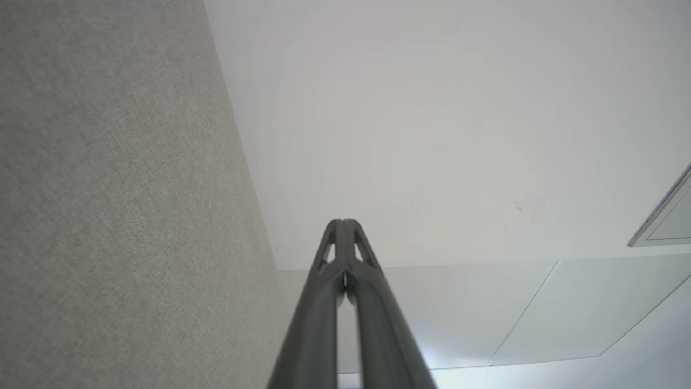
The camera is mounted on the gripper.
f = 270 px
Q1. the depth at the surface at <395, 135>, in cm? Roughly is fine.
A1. 54 centimetres.

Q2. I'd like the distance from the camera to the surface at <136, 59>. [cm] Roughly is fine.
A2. 19 centimetres.

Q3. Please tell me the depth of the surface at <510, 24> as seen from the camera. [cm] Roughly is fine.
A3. 44 centimetres.

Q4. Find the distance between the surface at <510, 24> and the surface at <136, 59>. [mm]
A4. 530 millimetres.

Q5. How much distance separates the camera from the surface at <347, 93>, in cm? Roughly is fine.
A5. 50 centimetres.

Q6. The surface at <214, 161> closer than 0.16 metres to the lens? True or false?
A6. False.

